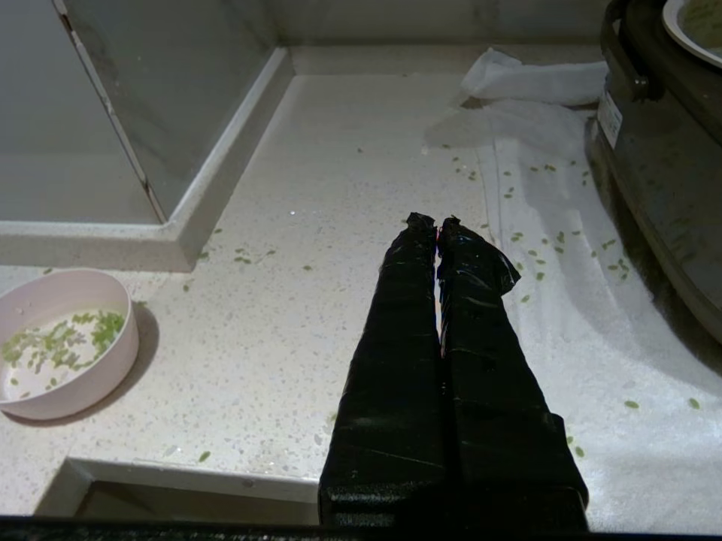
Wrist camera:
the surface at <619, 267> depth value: 40.9 centimeters.
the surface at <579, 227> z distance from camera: 44.8 centimeters.
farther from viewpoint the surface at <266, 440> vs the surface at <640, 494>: The surface at <266, 440>.
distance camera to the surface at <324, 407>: 34.8 centimeters.
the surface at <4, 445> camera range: 34.8 centimeters.
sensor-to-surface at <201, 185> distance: 48.1 centimeters.
